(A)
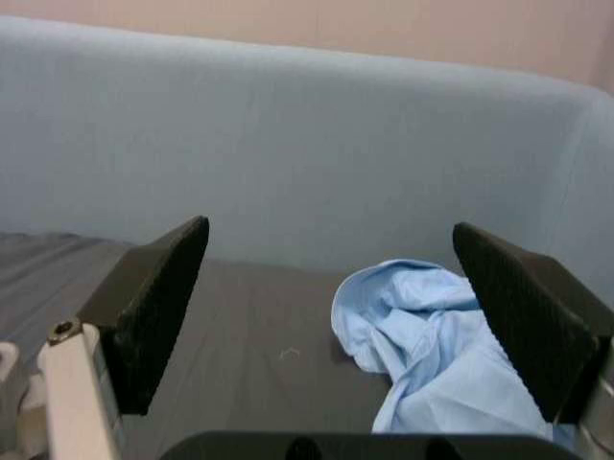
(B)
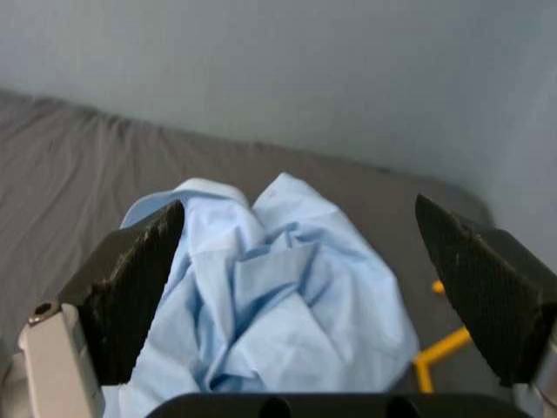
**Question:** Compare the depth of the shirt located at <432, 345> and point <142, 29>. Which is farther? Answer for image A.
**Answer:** point <142, 29>

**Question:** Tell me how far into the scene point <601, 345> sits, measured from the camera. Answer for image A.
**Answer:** about 7.2 centimeters

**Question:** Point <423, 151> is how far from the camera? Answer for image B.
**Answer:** about 50.0 centimeters

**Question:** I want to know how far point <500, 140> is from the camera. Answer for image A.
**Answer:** about 68.4 centimeters

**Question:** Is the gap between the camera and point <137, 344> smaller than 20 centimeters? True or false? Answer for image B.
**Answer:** true

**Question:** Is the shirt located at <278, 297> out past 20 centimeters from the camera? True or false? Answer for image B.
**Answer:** true

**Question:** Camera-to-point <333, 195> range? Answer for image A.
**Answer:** about 71.5 centimeters

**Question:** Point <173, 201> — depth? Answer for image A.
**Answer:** about 71.8 centimeters

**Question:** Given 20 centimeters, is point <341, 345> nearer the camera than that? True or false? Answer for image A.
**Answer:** false

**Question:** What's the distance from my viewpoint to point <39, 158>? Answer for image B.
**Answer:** about 67.9 centimeters

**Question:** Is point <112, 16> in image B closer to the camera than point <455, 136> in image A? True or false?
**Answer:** true

